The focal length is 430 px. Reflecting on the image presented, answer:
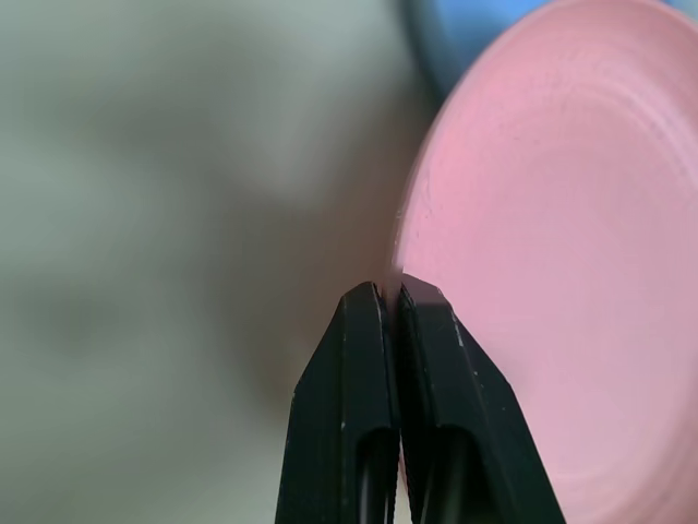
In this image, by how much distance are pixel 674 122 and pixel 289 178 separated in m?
0.16

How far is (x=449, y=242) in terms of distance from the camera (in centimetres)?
12.4

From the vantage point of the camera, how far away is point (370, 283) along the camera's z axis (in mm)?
88

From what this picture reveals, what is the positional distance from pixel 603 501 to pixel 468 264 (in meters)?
0.11

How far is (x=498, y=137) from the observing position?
0.14 meters

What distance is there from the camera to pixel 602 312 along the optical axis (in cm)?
15.7

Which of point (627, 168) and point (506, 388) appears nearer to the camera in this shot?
point (506, 388)

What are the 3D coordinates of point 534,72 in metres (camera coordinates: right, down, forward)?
(0.062, -0.061, 0.137)

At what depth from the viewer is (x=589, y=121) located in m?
0.16

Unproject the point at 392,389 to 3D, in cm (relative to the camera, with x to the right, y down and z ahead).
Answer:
(0.7, 1.9, 6.5)

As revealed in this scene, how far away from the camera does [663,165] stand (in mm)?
177

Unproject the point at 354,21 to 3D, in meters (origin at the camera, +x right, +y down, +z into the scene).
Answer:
(0.005, -0.093, 0.166)

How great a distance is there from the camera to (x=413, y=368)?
0.229ft

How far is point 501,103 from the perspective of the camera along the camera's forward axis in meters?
0.13

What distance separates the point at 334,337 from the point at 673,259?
0.578 feet

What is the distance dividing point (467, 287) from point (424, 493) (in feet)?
0.23

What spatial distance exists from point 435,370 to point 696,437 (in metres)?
0.18

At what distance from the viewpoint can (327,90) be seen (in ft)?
0.53

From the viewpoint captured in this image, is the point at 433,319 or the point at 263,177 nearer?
the point at 433,319

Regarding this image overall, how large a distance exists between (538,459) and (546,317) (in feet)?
0.31
